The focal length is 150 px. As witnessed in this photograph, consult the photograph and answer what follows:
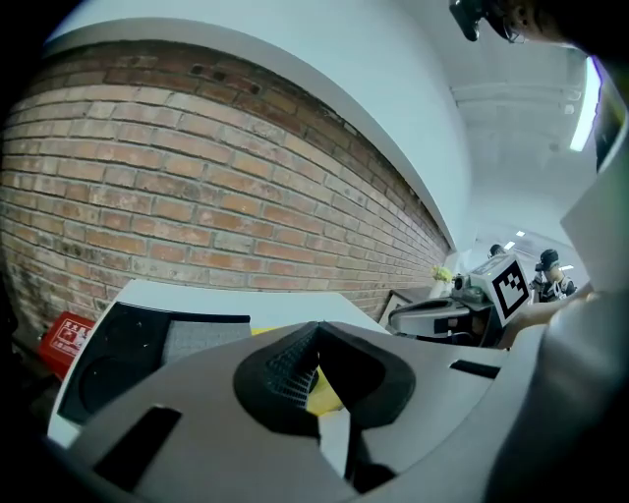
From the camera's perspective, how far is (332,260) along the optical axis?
629 millimetres

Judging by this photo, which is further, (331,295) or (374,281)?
(374,281)

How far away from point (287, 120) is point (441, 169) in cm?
100.0

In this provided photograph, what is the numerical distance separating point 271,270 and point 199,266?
22.9cm

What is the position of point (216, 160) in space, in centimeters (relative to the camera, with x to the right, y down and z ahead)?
(-25.9, -23.8, 31.2)

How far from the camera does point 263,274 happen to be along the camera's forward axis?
482 mm

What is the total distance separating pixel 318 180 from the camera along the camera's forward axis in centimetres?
48.6

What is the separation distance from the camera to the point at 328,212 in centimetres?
54.6

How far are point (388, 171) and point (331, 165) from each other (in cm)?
36.5

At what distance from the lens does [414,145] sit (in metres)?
0.503

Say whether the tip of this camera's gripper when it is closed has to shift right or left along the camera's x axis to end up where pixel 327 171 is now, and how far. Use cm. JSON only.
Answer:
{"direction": "right", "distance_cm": 3.7}

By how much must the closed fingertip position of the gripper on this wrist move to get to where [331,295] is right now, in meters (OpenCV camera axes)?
(0.066, 0.149, 0.544)

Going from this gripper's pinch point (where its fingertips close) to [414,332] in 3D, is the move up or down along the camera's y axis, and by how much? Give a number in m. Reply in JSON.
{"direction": "down", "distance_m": 0.048}

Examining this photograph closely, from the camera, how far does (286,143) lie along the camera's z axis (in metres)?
0.390

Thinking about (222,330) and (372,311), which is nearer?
(222,330)

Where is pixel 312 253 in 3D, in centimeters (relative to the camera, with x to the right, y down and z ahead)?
(-1.2, 1.2, 56.2)

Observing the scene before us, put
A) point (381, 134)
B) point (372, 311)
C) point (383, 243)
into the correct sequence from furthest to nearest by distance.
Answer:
point (372, 311) → point (383, 243) → point (381, 134)

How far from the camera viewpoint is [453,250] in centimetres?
192.0

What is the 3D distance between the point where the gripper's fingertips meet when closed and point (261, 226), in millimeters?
387

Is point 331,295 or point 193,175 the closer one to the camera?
point 193,175

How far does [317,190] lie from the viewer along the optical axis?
0.495 metres

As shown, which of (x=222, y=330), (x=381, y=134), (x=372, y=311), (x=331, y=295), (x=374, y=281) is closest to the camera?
(x=222, y=330)

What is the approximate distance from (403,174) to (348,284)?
63.2 centimetres

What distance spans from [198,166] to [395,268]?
116.3 cm

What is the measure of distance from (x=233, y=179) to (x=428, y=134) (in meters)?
0.940

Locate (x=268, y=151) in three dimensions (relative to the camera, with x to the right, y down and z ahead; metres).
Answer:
(-0.135, -0.288, 0.374)

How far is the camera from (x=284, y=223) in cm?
47.0
